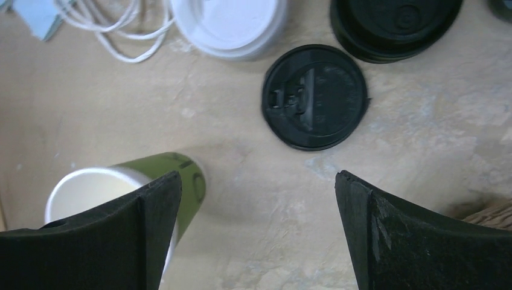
Would you mind estimating how wide the black lid located at x=315, y=102 is?
[1] 15.3 cm
[2] 8.6 cm
Answer: [2] 8.6 cm
Please report the distance between the lens and the black lid located at x=315, y=102.
[1] 39.2 cm
[2] 22.1 cm
Answer: [2] 22.1 cm
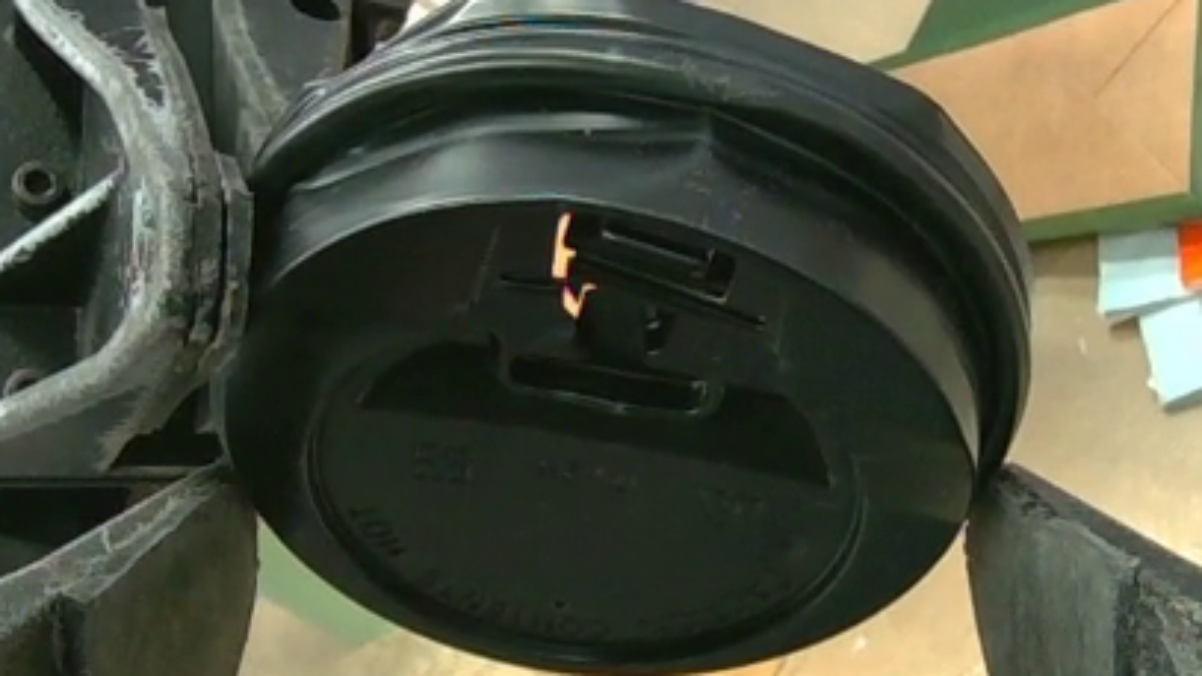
Please report the distance between the lens and the black lid located at x=621, y=399.
[1] 12.0 cm
[2] 5.8 cm
Answer: [1] 12.0 cm
